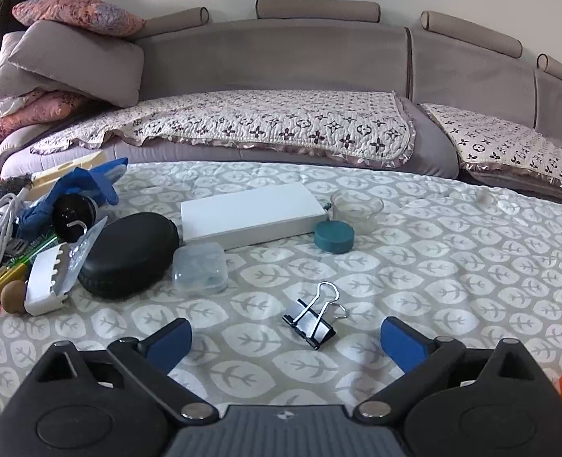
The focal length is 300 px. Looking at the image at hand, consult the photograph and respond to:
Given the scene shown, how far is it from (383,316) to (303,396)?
1.96 inches

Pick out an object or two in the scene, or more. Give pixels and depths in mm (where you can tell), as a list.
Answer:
- white box [251,219]: 164 mm
- glass dish [358,207]
- black binder clip [314,320]: 115 mm
- teal puck [334,237]: 155 mm
- leaf-patterned cloth [465,268]: 140 mm
- black oval case [128,254]: 128 mm

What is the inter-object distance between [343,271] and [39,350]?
0.157 metres

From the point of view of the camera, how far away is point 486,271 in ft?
0.447

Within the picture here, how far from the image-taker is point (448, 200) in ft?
0.656

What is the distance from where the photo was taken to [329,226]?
0.540 feet

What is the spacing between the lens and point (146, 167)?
0.266 metres

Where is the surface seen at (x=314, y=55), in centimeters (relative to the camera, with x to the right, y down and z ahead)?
(11.3, -61.5, 93.0)

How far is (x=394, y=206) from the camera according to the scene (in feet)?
0.627

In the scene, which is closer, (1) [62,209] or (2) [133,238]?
(2) [133,238]

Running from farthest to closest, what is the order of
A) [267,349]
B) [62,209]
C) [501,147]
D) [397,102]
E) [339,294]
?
[397,102], [501,147], [62,209], [339,294], [267,349]

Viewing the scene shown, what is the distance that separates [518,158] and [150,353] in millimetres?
694

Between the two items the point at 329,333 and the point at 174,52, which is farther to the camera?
the point at 174,52

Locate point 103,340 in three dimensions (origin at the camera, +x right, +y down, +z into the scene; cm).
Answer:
(-7.9, 4.7, 10.9)

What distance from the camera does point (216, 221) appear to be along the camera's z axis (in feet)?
0.535

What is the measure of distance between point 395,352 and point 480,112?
1.179 metres

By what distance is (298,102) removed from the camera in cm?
70.0

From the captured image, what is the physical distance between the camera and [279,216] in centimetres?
16.5
